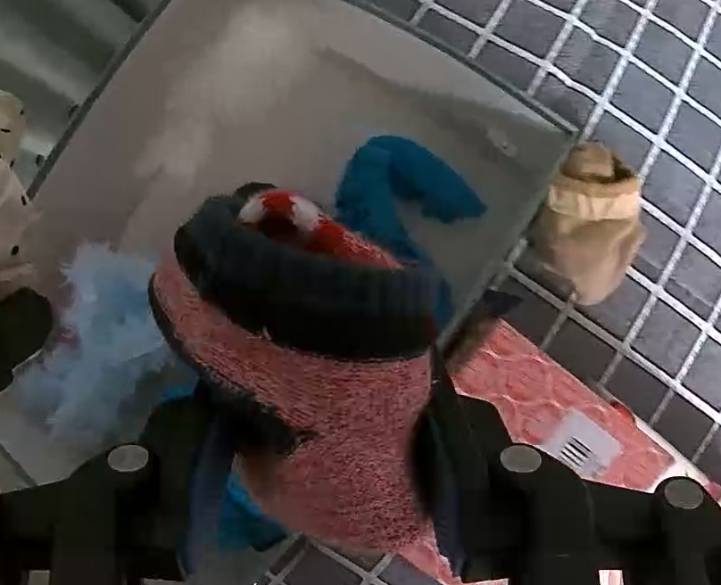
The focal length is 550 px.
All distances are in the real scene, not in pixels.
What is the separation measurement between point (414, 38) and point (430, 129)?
0.08 meters

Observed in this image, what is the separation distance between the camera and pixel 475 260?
0.29 m

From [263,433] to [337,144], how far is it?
24.1 centimetres

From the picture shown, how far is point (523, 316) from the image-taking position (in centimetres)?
29.3

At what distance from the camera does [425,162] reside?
0.26m

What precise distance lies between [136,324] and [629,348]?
0.26m

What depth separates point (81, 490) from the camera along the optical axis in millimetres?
70

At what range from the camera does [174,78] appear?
10.73 inches

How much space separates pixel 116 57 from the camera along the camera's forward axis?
0.23 metres

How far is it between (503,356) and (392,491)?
0.256ft

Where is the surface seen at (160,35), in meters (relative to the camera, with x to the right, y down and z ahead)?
(-0.100, -0.126, 0.238)

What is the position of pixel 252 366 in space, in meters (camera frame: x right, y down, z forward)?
(-0.017, 0.012, 0.086)

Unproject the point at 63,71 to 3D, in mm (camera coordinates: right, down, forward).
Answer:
(-496, -355, 762)

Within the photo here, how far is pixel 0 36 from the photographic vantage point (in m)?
0.60

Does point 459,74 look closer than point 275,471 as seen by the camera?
No

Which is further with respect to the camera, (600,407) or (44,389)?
(44,389)

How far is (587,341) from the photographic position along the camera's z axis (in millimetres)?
288

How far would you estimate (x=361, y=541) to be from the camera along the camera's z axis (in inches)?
3.43

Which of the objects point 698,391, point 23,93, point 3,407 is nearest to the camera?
point 3,407

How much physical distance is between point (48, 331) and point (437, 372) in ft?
0.34

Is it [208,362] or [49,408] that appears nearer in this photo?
[208,362]

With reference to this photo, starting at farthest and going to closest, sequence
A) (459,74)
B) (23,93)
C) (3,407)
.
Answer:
1. (23,93)
2. (3,407)
3. (459,74)

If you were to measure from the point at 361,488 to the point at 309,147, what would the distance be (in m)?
0.25
